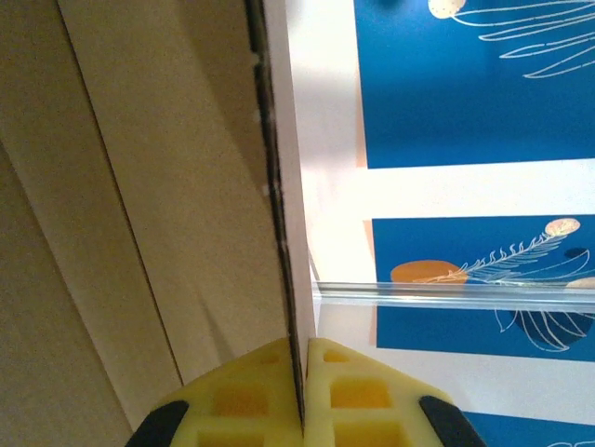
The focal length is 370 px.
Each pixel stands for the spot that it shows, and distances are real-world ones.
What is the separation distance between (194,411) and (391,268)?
758 millimetres

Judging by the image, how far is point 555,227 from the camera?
603 millimetres

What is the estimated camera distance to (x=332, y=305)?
87.6cm

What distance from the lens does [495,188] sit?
1.791 feet

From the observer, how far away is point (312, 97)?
45.8cm

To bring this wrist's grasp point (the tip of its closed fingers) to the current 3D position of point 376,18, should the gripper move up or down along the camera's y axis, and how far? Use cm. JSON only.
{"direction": "up", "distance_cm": 24.4}

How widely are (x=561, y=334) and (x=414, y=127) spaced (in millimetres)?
585

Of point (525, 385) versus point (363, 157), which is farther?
point (525, 385)

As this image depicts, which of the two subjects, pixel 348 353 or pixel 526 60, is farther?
pixel 526 60

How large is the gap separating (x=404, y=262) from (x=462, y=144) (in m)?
0.324

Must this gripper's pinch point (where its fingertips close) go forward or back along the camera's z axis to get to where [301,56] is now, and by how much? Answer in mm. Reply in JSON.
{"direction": "forward", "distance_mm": 321}

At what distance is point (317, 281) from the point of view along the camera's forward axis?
0.866 metres

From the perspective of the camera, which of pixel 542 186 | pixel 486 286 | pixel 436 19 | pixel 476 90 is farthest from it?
pixel 486 286

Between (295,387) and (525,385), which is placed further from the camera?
(525,385)

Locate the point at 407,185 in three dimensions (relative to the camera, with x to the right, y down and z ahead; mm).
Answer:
(170, -58, 567)

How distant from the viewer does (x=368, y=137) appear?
49.9 cm

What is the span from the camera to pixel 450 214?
61.1 cm

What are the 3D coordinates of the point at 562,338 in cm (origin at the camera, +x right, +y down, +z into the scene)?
(53.7, 23.4, 73.4)

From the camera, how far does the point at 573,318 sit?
2.459 ft

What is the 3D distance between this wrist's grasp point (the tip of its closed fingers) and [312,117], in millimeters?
427

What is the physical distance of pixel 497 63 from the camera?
393 millimetres

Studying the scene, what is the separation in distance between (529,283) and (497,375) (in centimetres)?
20.1

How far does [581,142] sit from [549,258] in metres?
0.298

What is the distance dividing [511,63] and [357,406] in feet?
1.442

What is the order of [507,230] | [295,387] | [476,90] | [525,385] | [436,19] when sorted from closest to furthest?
[295,387]
[436,19]
[476,90]
[507,230]
[525,385]

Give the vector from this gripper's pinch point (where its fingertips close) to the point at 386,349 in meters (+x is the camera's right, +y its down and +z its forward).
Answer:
(0.190, 0.239, 0.696)

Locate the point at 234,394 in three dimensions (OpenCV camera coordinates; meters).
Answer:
(-0.012, 0.032, 0.069)
